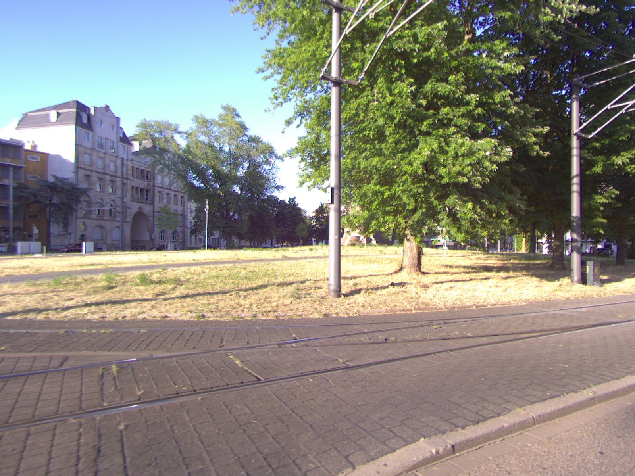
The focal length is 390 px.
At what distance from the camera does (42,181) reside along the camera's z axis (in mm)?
55842

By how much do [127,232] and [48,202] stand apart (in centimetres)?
1663

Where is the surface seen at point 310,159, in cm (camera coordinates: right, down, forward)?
(-30, -315, 1639)

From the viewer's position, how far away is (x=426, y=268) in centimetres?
1661

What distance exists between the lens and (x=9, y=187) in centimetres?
5195

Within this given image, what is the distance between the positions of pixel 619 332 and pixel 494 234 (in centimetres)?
660

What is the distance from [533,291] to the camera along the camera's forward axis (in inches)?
446

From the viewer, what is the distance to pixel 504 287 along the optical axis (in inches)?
452

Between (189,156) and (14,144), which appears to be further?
(14,144)

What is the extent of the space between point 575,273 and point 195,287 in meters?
12.9

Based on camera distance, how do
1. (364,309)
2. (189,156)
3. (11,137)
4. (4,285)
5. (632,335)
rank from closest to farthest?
(632,335)
(364,309)
(4,285)
(189,156)
(11,137)

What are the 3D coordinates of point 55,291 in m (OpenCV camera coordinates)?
(-6.58, 1.29, 9.57)

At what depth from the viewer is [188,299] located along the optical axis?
8723 mm

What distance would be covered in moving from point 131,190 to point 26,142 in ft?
61.8

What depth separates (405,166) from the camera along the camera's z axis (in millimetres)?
10220

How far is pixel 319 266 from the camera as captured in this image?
1550 centimetres

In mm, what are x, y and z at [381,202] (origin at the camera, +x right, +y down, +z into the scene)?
(2177, -1157, 13508)

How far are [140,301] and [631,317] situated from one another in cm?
1024

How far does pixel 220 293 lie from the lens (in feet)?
30.8

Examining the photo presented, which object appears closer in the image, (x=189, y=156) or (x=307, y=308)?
(x=307, y=308)

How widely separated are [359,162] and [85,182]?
223 ft

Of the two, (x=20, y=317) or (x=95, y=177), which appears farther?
(x=95, y=177)

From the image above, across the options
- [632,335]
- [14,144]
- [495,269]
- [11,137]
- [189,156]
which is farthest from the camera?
[11,137]
